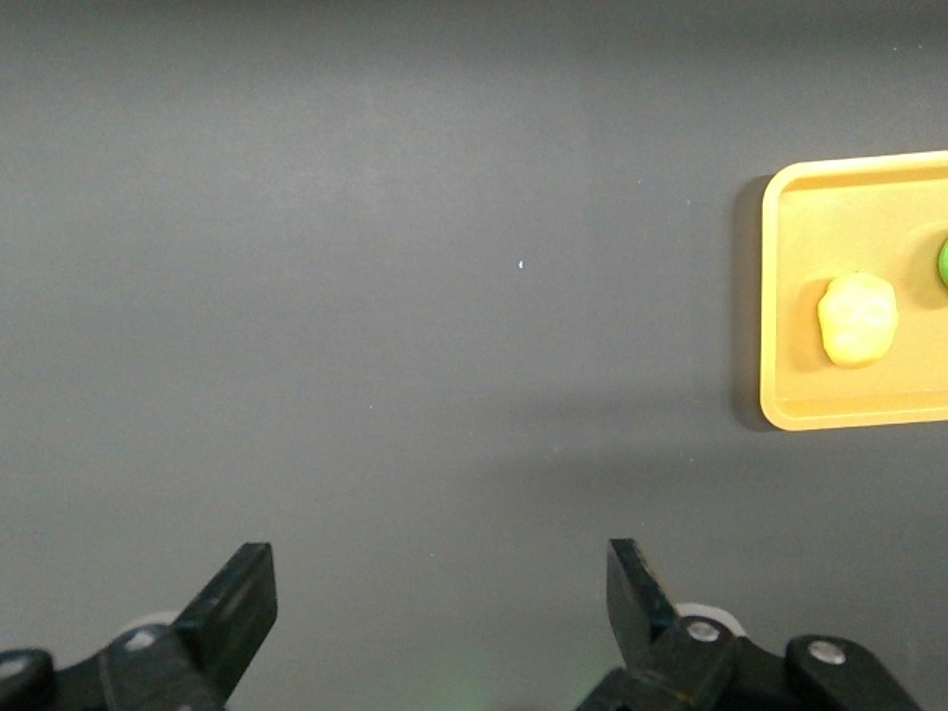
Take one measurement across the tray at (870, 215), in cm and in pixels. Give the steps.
True size ≈ 26.6 cm
Edges: (853, 159), (853, 425)
Size in pixels = 425 - 159 = 266 px
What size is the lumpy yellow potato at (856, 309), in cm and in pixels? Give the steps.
True size ≈ 8.9 cm
Edges: (851, 274), (866, 365)
Size in pixels = √((866 - 851)² + (365 - 274)²) = 92 px
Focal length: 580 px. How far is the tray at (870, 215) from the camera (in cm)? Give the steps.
Distance from the camera = focal length · true size / size in pixels = 580 · 26.6 / 266 = 58.0 cm
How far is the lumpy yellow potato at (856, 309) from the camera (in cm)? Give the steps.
Distance from the camera = focal length · true size / size in pixels = 580 · 8.9 / 92 = 56.1 cm
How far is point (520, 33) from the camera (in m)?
0.548
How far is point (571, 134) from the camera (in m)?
0.565
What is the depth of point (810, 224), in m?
0.572
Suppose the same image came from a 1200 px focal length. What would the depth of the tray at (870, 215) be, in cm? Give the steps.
Distance from the camera = focal length · true size / size in pixels = 1200 · 26.6 / 266 = 120.0 cm
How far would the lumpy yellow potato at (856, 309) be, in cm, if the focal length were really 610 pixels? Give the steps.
Distance from the camera = focal length · true size / size in pixels = 610 · 8.9 / 92 = 59.0 cm
